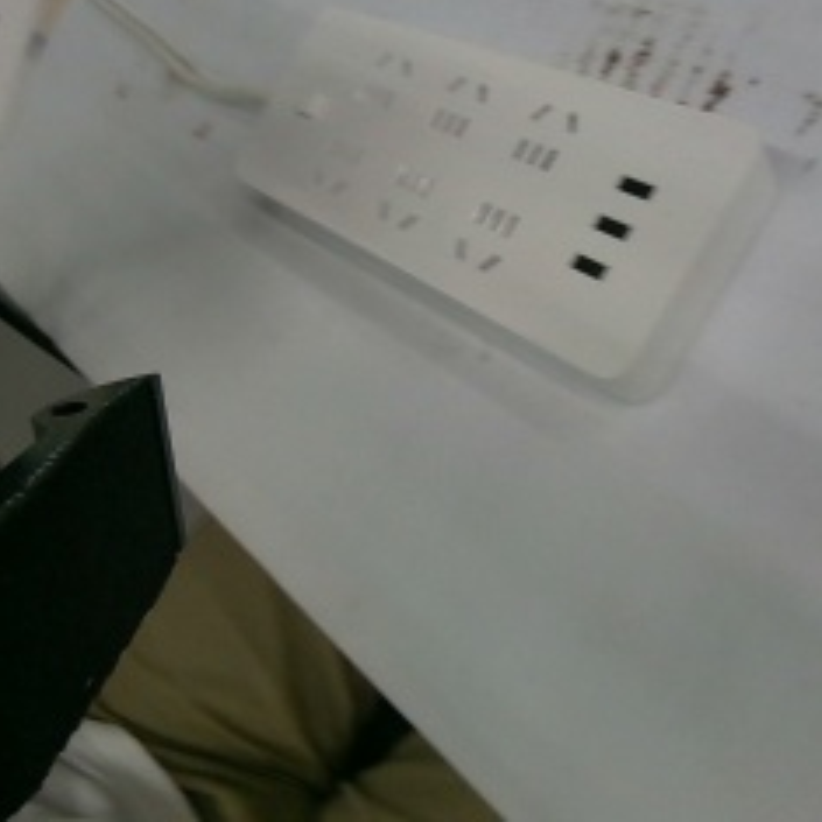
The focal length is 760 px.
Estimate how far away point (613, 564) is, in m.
0.24
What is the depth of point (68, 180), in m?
0.46
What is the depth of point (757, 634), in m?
0.21
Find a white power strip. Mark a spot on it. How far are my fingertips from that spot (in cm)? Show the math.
Where the fingertips would meet: at (517, 445), depth: about 11.2 cm
White power strip: at (564, 197), depth: about 24.4 cm
Forward = object depth - fingertip depth = 24.4 - 11.2 = 13.2 cm
Right of the fingertips: about 2.6 cm
Down from the fingertips: about -7.2 cm
Distance = sqrt(forward^2 + right^2 + down^2) = sqrt(13.2^2 + 2.6^2 + (-7.2)^2) = 15.3 cm
